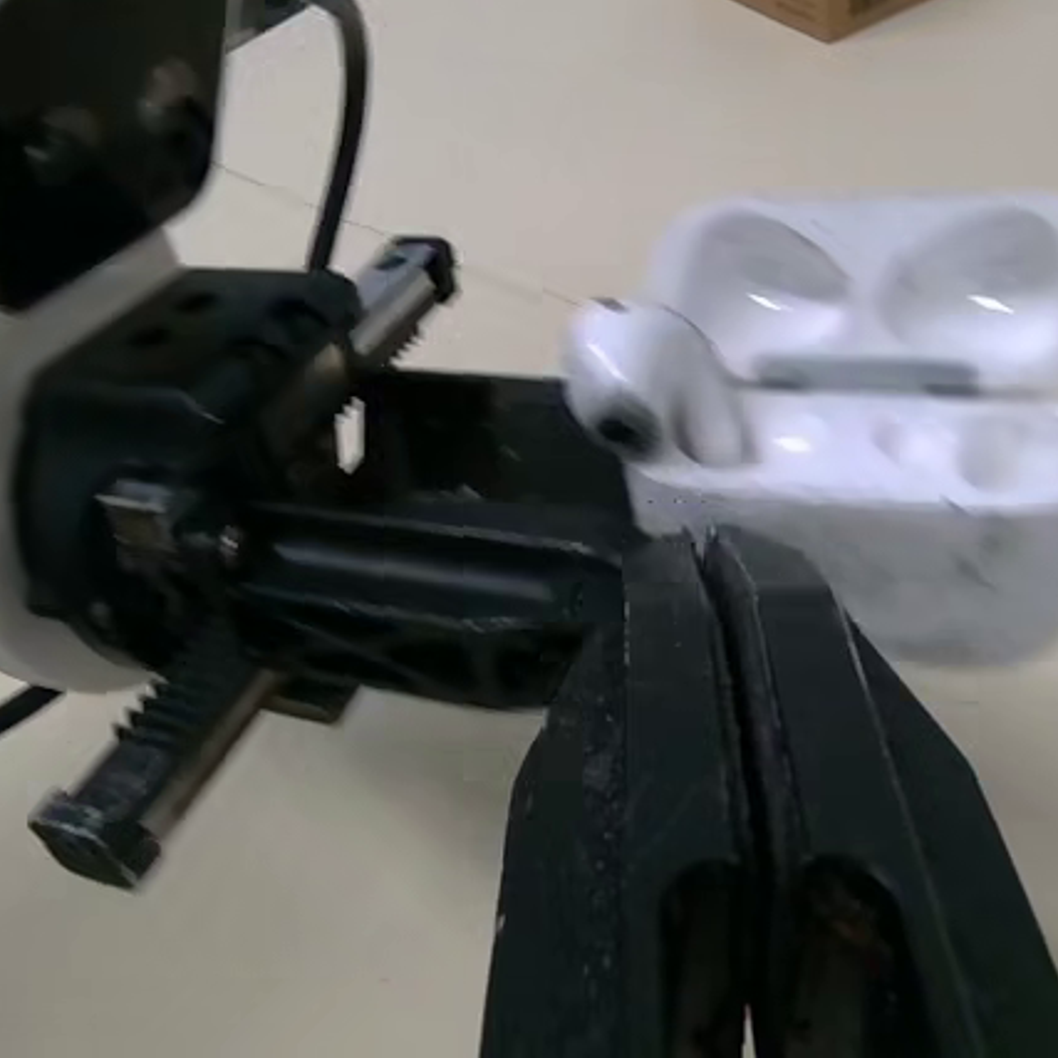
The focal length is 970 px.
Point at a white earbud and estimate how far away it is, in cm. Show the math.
Location: (652, 390)
Endpoints: (652, 459), (666, 311)
Span in the image = √((666 - 652)² + (459 - 311)²) = 149 px
Actual span ≈ 1.6 cm
Distance = focal length × actual span / span in the image = 970 × 1.6 / 149 = 10.4 cm
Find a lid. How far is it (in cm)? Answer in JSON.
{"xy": [878, 291], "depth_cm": 11.9}
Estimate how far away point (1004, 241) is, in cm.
11.4
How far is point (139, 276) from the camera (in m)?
0.146
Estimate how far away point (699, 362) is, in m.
0.108
